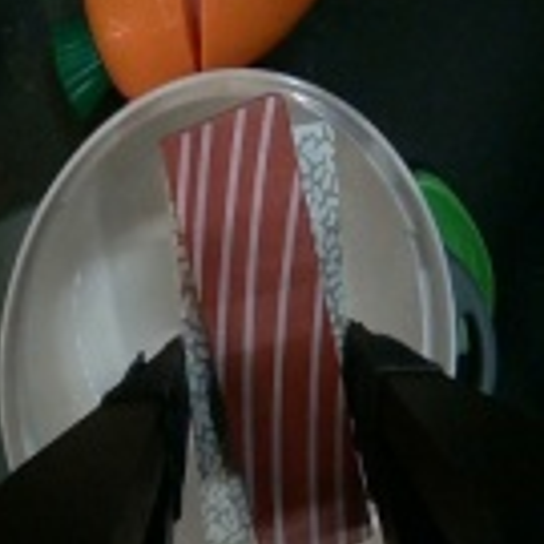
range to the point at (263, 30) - 16.7cm.
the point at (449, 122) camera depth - 21.3cm.
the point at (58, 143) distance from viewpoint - 18.8cm.
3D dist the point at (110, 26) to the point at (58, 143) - 4.3cm.
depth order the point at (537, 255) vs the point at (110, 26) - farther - The point at (537, 255).
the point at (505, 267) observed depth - 22.7cm.
